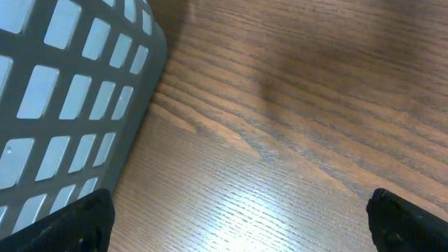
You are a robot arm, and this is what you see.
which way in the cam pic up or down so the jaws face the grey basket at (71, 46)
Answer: up
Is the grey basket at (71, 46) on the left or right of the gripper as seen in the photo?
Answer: left
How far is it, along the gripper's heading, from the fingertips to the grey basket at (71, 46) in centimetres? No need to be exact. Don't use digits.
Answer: five centimetres
